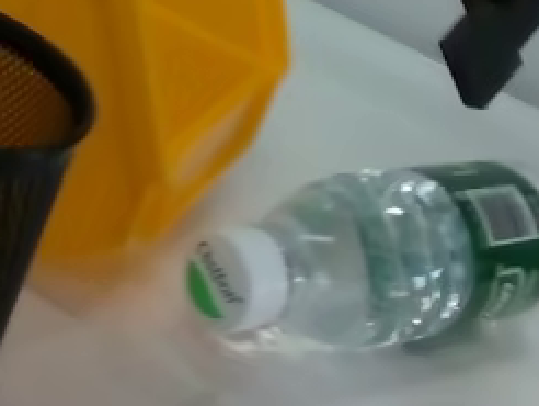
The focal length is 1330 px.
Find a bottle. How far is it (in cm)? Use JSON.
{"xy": [373, 257], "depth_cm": 44.5}
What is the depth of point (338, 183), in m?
0.46
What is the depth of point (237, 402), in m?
0.41
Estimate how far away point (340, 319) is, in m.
0.44
